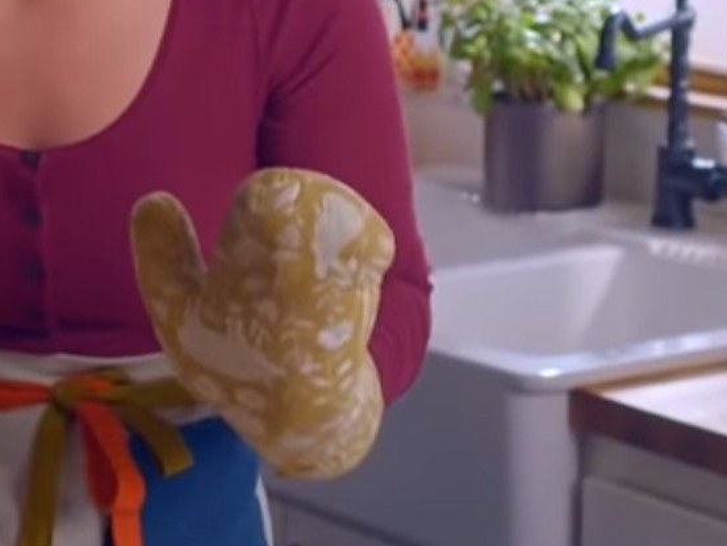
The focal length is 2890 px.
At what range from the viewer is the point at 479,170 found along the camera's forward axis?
12.2 feet

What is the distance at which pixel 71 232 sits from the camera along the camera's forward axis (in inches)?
65.9

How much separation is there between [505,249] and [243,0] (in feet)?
5.33

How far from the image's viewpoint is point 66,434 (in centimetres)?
172

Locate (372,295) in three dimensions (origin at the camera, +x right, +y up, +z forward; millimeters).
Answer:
(4, -11, 1461)

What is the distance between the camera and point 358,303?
4.75 feet

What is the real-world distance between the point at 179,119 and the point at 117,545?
264 millimetres

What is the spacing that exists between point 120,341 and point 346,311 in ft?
1.01

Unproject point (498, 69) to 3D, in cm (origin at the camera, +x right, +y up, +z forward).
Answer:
(16, 24, 344)

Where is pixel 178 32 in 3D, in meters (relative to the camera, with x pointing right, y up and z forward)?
(-0.11, 0.14, 1.69)

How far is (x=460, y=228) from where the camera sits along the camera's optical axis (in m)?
3.41

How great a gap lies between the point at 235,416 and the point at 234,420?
10mm

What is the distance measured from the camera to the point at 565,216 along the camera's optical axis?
11.3 ft

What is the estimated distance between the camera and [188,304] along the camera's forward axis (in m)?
1.47

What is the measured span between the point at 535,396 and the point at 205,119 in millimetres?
952

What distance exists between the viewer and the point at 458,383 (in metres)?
2.64

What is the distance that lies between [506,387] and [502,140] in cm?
89

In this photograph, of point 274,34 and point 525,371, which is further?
point 525,371

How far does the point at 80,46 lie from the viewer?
1.68m
